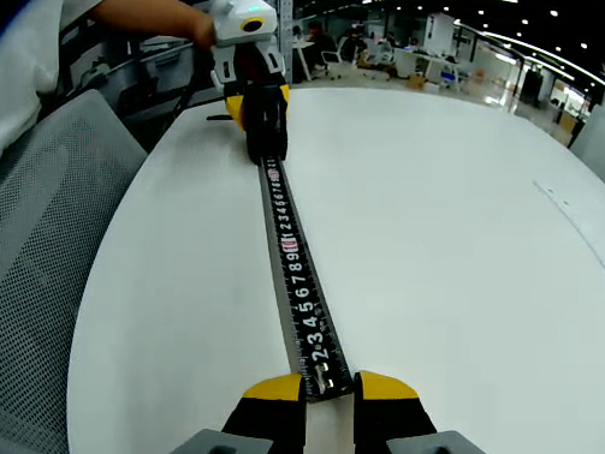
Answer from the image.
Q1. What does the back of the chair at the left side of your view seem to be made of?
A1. It seems to be made of grey mesh.

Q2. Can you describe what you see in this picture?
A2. A black tape measure with pale numbers is stretched across a white table between my gripper's fingers and another black, white and yellow gripper, with a person's arm at the upper left and an office in the background.

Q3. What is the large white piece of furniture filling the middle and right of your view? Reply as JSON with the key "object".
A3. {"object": "table"}

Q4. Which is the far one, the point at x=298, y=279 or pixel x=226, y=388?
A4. Probably the point at x=298, y=279.

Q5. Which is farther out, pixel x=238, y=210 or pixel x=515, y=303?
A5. Pixel x=238, y=210 is further away.

